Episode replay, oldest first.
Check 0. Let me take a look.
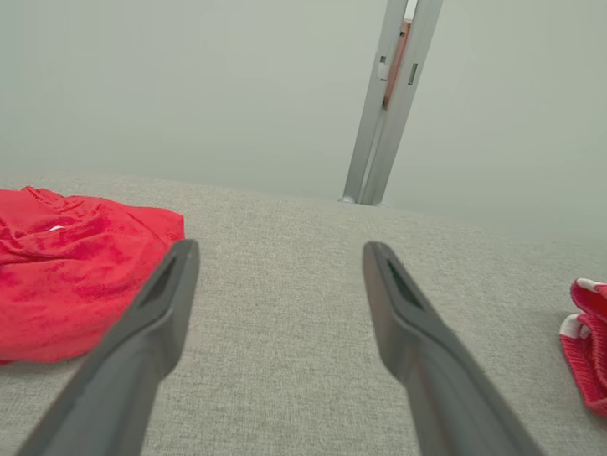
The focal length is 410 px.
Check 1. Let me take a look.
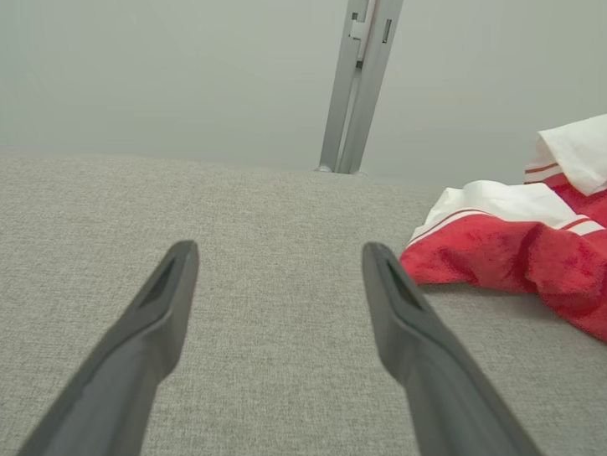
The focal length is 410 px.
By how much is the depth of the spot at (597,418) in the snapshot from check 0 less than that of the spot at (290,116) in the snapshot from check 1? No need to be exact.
463 millimetres
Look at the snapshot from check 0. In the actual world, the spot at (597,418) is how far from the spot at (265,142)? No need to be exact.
620 millimetres
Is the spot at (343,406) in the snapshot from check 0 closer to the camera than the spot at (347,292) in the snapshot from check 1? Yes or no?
Yes
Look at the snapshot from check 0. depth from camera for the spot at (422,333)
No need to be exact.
80 millimetres
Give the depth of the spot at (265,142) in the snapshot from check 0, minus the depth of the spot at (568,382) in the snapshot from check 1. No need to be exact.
508 millimetres
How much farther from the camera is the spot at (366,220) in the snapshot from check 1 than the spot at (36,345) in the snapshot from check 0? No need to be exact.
162 millimetres
